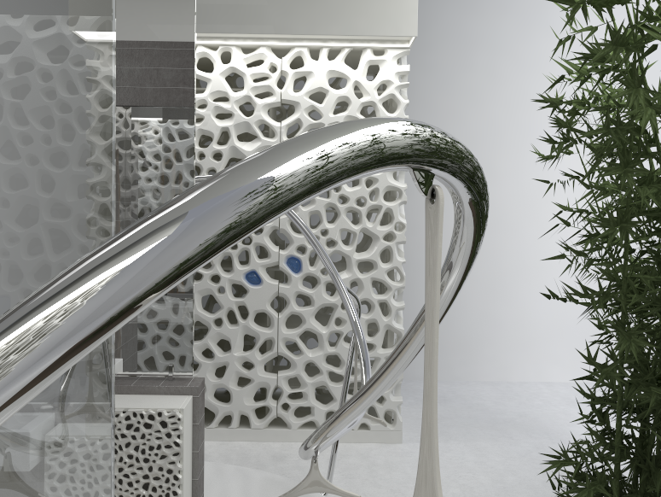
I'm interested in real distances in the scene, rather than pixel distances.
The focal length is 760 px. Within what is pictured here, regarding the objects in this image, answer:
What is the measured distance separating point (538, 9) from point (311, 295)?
4.35 meters

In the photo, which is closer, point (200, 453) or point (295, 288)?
point (200, 453)

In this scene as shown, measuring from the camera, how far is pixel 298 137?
70cm

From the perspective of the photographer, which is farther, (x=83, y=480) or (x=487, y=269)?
(x=487, y=269)

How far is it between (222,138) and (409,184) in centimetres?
223

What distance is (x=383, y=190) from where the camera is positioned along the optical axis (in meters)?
5.95

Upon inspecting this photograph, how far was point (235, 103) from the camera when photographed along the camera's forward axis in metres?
5.90

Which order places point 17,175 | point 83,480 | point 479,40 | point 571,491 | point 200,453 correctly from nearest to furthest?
point 17,175 → point 83,480 → point 571,491 → point 200,453 → point 479,40

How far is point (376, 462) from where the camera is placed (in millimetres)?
5578

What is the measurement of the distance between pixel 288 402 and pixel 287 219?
145 cm

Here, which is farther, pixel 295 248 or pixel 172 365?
pixel 295 248

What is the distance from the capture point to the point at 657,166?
8.24 m

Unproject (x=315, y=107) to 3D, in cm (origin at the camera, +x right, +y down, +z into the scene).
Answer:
(-12, -110, 590)

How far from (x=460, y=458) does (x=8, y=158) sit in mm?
4952

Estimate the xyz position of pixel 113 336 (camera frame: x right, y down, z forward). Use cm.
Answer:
(-59, 24, 206)

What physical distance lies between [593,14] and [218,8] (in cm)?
459

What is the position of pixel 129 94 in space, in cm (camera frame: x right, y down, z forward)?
(-97, -74, 364)

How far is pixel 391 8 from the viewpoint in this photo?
5.47 metres

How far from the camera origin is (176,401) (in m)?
3.47

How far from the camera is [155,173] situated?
12.0 ft

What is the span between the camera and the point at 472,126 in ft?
26.8

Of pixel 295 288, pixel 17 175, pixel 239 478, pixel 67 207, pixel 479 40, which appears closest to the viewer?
pixel 17 175

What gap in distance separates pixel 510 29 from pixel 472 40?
421mm
